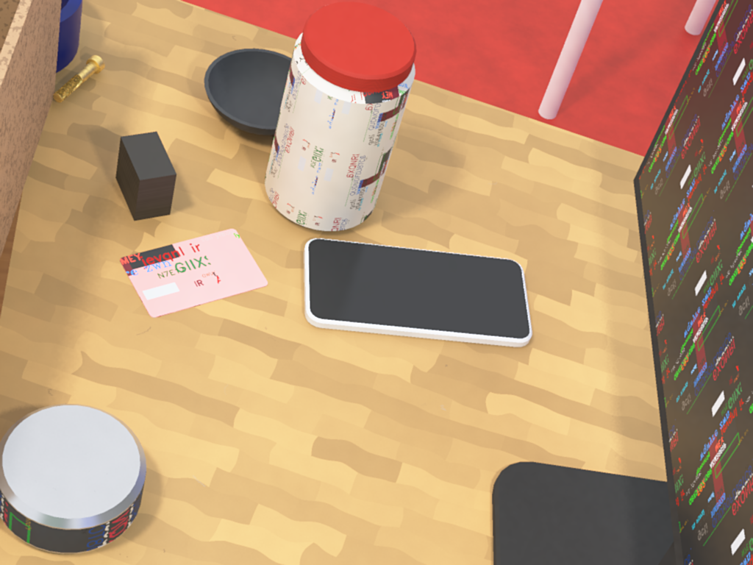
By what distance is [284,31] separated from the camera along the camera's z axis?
2.395 m

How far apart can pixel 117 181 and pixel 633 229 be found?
0.379 metres

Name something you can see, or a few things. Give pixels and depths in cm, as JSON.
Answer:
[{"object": "jar", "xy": [340, 115], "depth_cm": 100.6}, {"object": "bowl", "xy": [248, 88], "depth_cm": 116.8}]

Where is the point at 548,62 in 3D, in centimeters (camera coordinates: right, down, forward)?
(27.3, -34.9, 248.1)

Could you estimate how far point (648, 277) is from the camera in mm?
999

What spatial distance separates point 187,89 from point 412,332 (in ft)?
0.874

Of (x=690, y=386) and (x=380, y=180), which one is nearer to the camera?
(x=690, y=386)

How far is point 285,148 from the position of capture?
1.053 meters

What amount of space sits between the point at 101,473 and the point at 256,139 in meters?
0.336

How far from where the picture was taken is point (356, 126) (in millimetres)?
1013

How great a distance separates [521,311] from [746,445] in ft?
0.979

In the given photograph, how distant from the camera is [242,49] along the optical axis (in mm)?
1164

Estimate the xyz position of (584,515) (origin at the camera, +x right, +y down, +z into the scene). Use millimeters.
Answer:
(129, 144, 971)

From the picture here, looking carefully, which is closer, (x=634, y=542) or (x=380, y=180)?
(x=634, y=542)

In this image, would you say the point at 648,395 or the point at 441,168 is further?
the point at 441,168

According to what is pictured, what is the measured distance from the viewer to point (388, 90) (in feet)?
3.296

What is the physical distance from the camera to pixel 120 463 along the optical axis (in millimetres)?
895

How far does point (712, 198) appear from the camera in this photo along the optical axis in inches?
35.60
